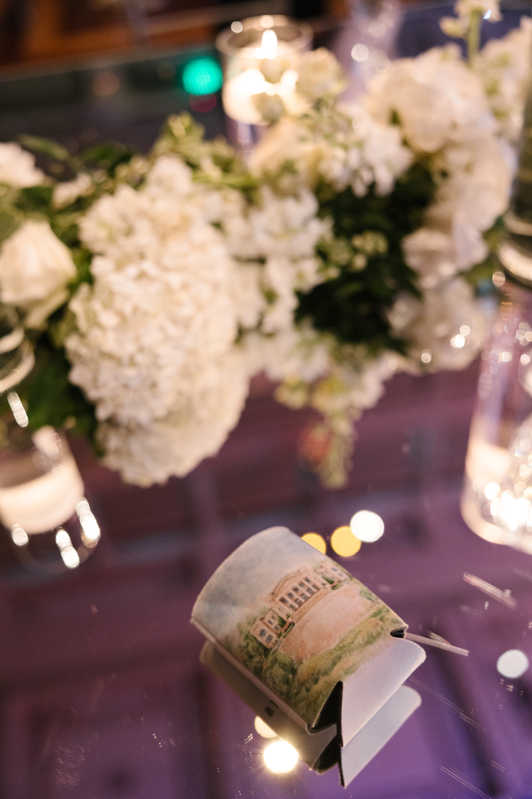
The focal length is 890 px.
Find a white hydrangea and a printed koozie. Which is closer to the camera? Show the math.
White hydrangea: pixel (159, 326), depth ≈ 45.1 cm
Printed koozie: pixel (305, 634), depth ≈ 35.8 cm
Comparison: 35.8 < 45.1
Answer: printed koozie
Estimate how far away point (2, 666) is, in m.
0.430
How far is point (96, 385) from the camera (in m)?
0.461
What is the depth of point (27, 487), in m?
0.523
